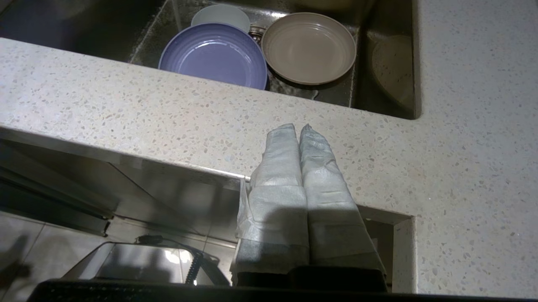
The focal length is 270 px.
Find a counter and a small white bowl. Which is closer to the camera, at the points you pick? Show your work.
Counter: at (125, 109), depth ≈ 26.4 cm
Small white bowl: at (220, 15), depth ≈ 60.4 cm
Depths: 26.4 < 60.4
Answer: counter
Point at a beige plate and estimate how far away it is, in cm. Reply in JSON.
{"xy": [309, 46], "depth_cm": 58.7}
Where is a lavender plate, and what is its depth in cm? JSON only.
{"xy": [214, 55], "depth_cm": 51.2}
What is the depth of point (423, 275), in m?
0.21
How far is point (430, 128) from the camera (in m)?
0.27
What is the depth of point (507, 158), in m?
0.26
